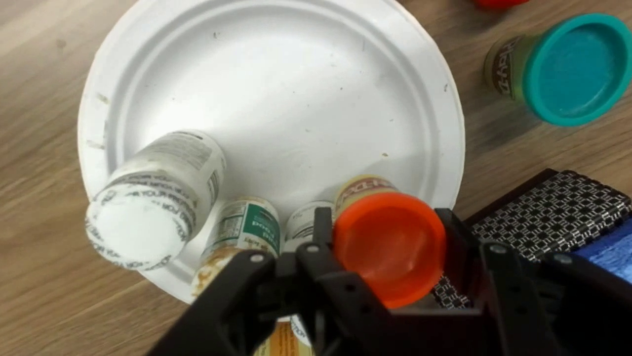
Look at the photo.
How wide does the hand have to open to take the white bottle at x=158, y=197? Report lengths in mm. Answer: 43
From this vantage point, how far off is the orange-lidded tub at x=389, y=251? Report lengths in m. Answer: 0.150
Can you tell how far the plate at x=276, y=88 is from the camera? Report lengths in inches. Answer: 8.3
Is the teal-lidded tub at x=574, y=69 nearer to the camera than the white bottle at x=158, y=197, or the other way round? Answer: white bottle
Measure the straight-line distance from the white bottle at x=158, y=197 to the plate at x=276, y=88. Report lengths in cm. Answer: 9.9
